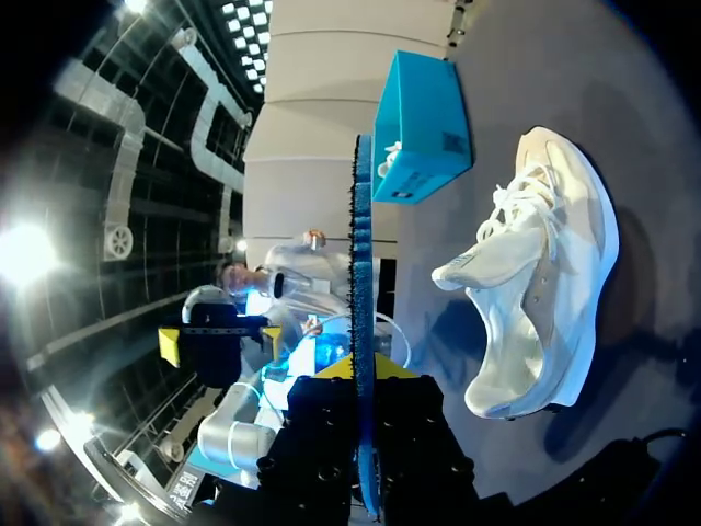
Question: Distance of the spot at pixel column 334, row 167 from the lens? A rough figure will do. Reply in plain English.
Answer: Looks like 174 centimetres.

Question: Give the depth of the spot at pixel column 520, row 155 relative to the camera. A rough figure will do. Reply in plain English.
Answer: That's 17 centimetres.

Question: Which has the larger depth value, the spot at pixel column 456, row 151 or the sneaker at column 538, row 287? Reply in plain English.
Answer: The spot at pixel column 456, row 151, I'd say.

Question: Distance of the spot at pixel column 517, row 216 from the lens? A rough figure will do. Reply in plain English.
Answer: About 16 centimetres.

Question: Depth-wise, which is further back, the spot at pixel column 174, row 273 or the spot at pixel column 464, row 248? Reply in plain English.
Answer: It's the spot at pixel column 174, row 273.

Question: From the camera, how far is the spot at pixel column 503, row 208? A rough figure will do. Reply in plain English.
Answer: The camera is 18 centimetres from the spot at pixel column 503, row 208.

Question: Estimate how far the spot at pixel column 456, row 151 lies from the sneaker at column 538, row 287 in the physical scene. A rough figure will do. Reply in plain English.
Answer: Just about 33 centimetres.

